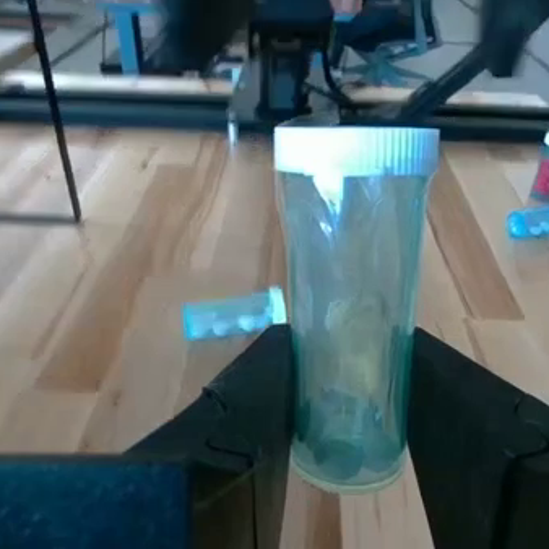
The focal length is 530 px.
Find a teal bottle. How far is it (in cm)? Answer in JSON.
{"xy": [353, 306], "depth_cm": 8.5}
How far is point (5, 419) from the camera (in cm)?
27.5
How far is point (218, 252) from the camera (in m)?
0.407
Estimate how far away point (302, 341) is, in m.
0.090
